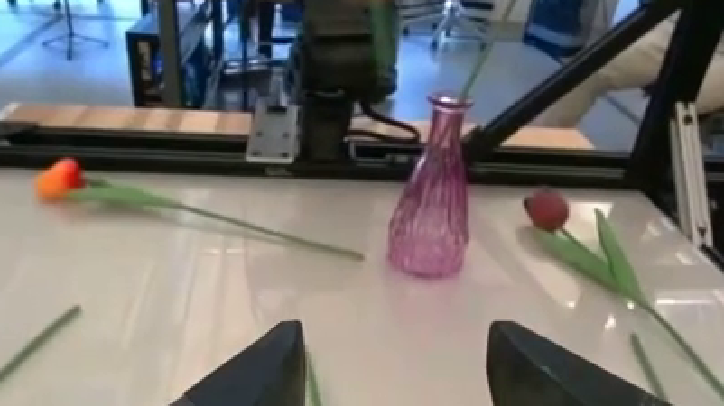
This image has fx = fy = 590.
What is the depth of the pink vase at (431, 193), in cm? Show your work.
Actual span: about 14.8 cm
Edge pixels: (426, 276), (437, 96)
Span in pixels = sqrt((437 - 426)^2 + (276 - 96)^2) = 180 px
Distance from the camera = focal length * actual span / span in pixels = 590 * 14.8 / 180 = 48.5 cm
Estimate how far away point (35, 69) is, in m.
3.25
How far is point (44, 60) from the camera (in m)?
3.37
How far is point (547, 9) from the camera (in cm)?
443.0
